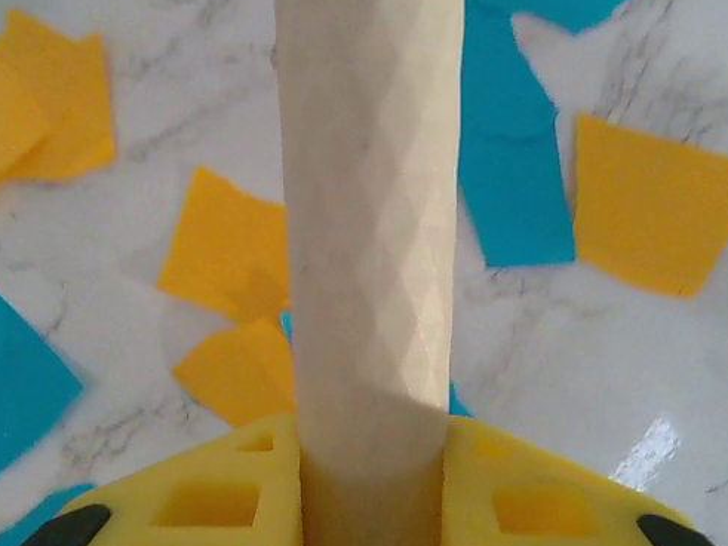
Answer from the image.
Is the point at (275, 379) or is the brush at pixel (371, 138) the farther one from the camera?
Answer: point at (275, 379)
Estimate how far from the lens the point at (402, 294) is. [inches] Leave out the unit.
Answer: 2.6
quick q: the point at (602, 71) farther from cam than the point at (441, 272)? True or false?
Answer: True
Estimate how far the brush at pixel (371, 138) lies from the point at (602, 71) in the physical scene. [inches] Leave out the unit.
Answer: 6.8
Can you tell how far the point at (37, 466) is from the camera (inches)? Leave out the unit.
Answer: 6.9
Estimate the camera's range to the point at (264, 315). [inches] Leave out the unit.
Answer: 7.3
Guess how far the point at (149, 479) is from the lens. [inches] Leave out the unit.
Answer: 3.0
